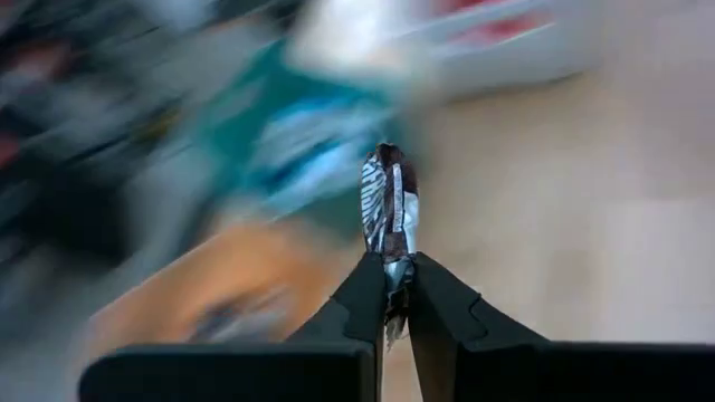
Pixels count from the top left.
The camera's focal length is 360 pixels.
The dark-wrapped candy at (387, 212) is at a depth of 10.5 centimeters.
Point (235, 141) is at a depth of 37.8 centimeters.
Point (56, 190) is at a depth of 196.2 centimeters.
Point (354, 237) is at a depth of 28.9 centimeters.
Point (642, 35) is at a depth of 26.0 centimeters.
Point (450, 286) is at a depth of 8.0 centimeters.
